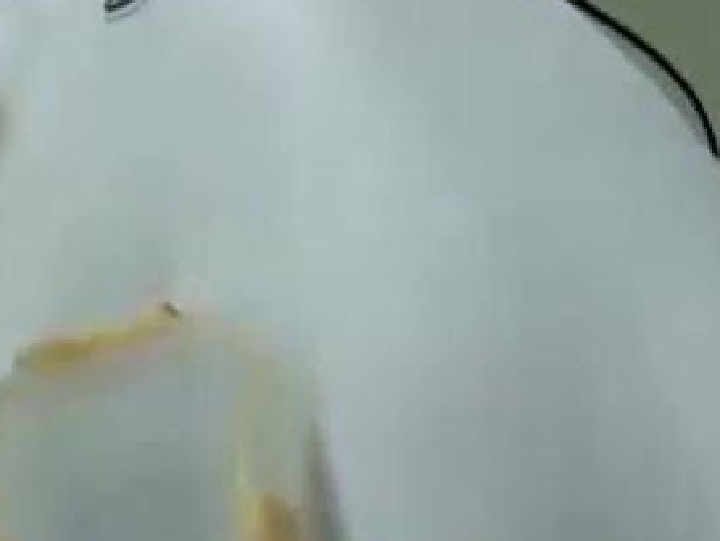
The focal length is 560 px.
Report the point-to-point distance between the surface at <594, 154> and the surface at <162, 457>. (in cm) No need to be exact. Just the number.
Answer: 23
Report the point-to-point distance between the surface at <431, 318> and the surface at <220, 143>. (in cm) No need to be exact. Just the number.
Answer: 17
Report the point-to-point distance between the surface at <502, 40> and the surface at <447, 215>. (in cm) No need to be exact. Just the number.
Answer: 13
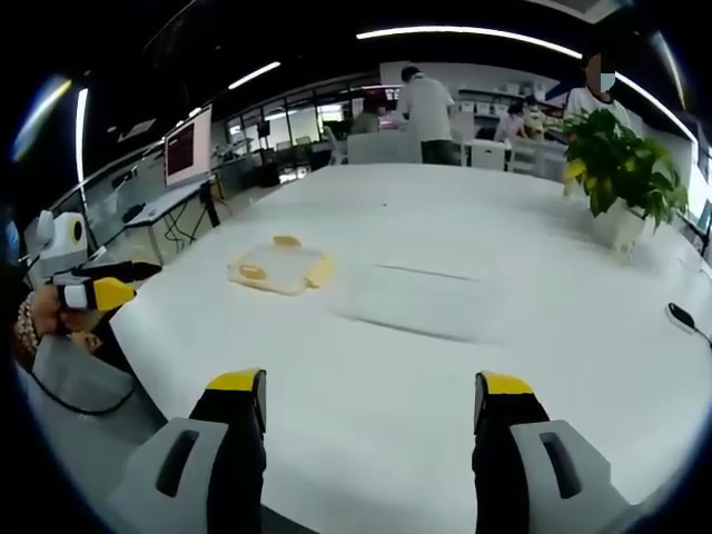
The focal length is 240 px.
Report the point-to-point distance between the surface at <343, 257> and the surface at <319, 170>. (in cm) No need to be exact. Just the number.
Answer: 89
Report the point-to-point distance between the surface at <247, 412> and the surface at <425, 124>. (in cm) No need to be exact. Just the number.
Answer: 202
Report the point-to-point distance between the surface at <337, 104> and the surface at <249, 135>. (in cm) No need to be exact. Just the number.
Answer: 235
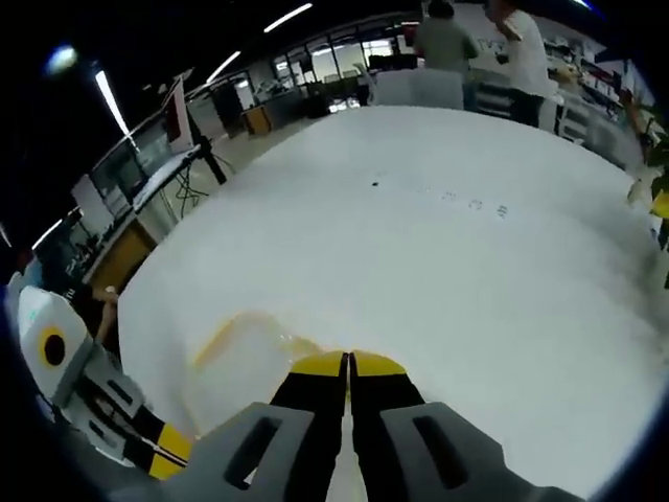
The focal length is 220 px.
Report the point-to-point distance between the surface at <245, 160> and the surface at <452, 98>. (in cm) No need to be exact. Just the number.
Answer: 333
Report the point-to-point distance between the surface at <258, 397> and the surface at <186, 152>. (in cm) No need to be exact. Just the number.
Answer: 69
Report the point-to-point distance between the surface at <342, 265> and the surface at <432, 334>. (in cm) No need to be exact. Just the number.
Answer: 13
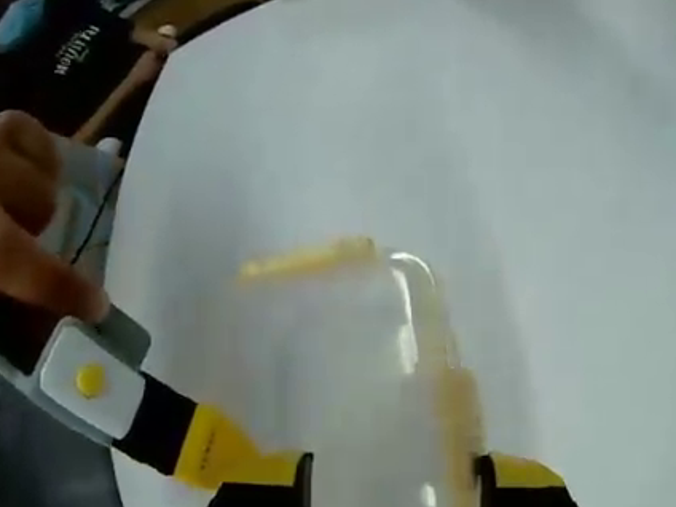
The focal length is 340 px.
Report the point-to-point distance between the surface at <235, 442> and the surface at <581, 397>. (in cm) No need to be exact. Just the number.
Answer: 19
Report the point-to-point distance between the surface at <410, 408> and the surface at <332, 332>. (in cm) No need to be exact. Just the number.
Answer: 7
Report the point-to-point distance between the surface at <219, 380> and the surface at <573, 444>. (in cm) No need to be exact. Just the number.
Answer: 24
